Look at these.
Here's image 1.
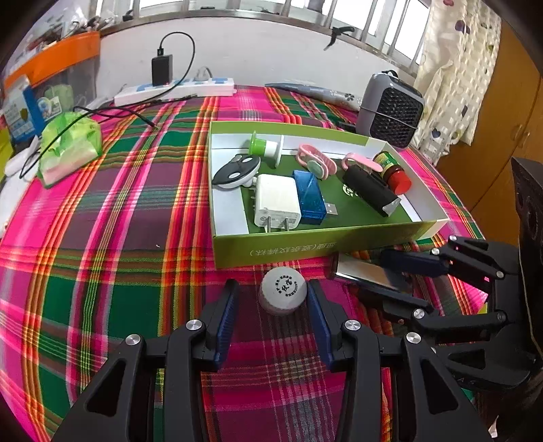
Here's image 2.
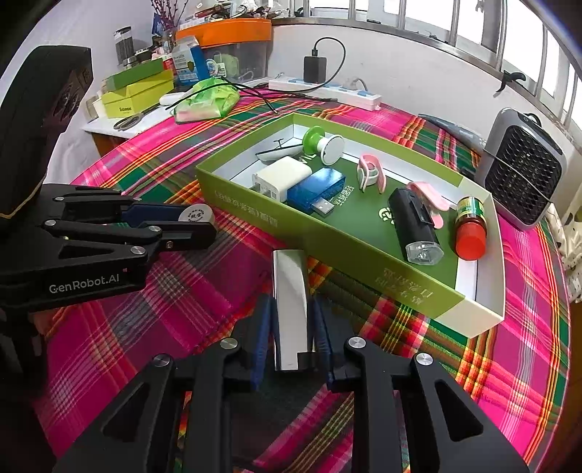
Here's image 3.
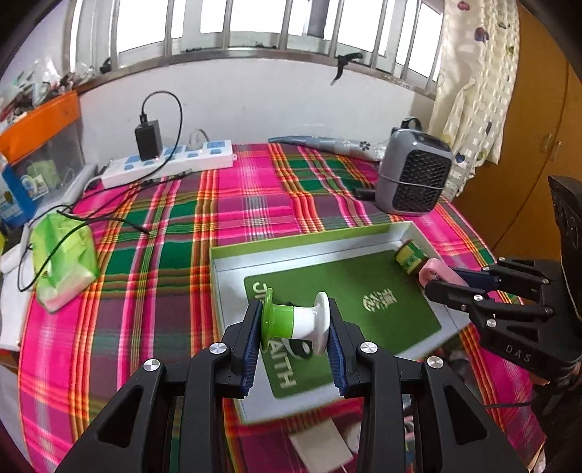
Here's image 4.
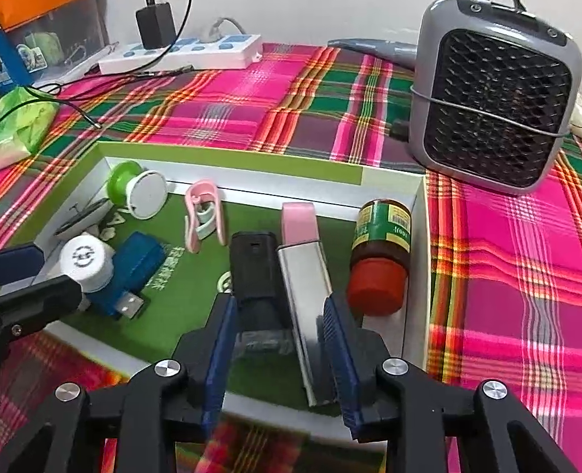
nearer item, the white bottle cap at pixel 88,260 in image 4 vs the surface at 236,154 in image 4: the white bottle cap at pixel 88,260 in image 4
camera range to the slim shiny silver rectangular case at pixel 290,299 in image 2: 12.0 cm
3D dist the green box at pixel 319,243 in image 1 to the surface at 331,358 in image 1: 7.8 cm
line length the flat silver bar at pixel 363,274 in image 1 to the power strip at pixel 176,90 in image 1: 41.9 cm
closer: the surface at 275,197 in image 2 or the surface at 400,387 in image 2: the surface at 400,387 in image 2
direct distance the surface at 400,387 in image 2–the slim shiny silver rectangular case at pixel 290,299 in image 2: 7.4 cm
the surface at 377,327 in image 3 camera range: 19.1 cm
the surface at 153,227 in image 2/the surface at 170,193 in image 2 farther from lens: the surface at 170,193 in image 2
